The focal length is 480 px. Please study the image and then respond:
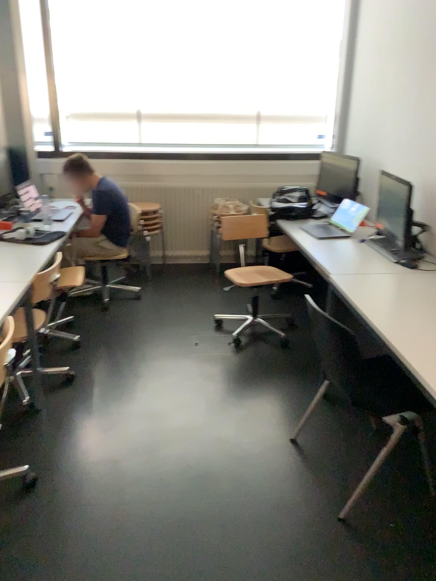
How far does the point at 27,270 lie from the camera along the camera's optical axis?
248 centimetres

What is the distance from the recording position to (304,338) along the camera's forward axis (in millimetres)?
3471

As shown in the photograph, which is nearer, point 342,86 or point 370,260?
point 370,260

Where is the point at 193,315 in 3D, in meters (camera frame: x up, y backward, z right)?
(-0.25, -3.81, -0.19)

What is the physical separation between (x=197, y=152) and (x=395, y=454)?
3.39 m

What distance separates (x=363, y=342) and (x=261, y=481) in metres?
1.11

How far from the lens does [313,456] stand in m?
2.29

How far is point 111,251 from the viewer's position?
3816 mm

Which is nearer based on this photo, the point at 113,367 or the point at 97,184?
the point at 113,367

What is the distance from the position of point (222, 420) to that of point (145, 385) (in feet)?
1.81

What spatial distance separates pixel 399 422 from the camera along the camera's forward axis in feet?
6.39

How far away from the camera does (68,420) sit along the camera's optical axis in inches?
99.8

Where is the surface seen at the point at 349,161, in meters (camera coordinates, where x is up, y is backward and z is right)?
(1.02, -4.01, 1.10)

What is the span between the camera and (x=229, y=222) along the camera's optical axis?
3598mm

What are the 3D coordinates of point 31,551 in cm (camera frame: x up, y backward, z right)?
(-99, -179, -69)

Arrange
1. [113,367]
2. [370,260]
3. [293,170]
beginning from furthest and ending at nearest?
1. [293,170]
2. [113,367]
3. [370,260]

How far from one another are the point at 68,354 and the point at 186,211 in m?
2.14

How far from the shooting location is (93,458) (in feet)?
7.43

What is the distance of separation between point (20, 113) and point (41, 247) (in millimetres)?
1867

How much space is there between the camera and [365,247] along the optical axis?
3.08m

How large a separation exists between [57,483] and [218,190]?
330 centimetres

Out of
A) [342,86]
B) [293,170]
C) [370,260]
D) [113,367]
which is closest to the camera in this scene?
[370,260]

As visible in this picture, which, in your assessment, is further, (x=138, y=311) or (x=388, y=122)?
(x=138, y=311)
